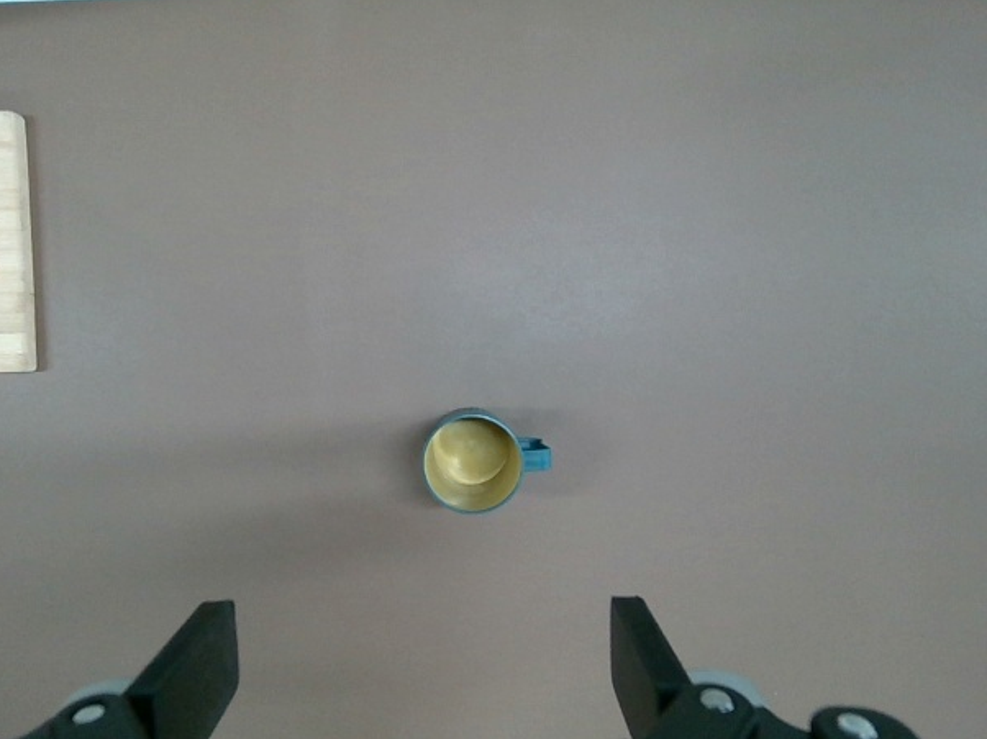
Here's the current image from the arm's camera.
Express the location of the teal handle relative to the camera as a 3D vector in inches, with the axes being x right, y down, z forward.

(2.3, 2.5, 21.2)

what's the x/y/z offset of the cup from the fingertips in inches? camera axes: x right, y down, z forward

(0.9, 0.7, 16.9)

